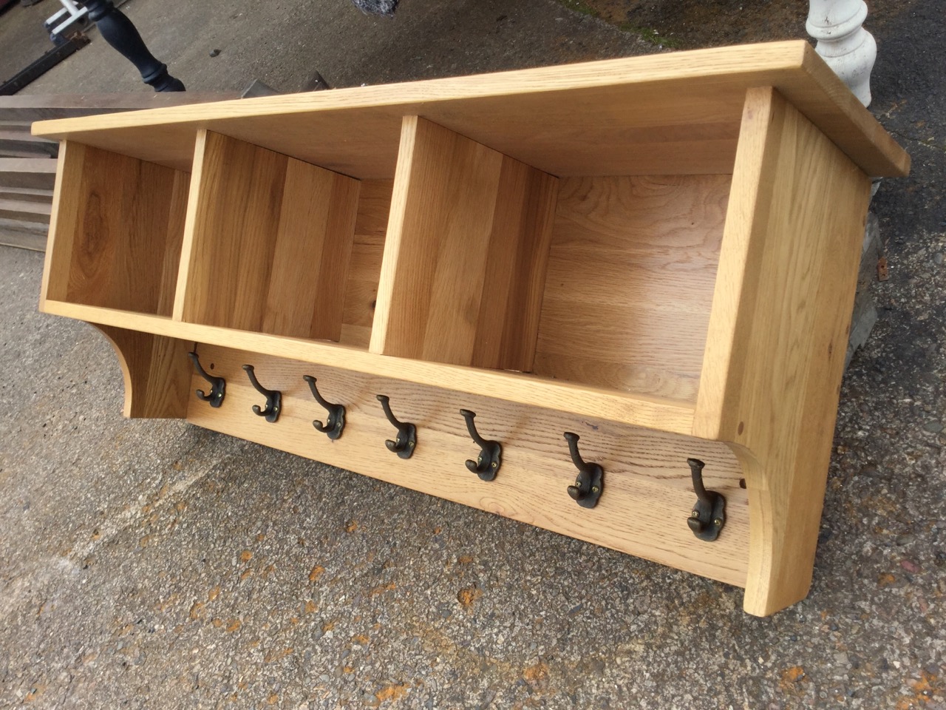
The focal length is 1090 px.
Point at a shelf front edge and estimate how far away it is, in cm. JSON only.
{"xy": [409, 371], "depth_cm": 133.7}
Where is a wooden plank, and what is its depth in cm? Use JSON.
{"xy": [531, 114], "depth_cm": 130.5}
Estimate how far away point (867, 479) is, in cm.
146.6
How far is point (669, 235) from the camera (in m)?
1.517
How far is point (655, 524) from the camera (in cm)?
148.5
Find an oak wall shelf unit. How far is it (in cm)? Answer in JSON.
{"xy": [503, 287], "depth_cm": 157.0}
